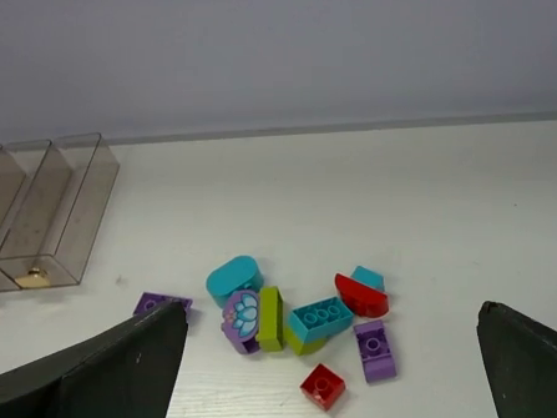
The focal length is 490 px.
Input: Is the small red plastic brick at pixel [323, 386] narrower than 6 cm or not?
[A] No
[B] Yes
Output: [B] Yes
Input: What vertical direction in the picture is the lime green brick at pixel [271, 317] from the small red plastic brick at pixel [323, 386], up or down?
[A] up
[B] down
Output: [A] up
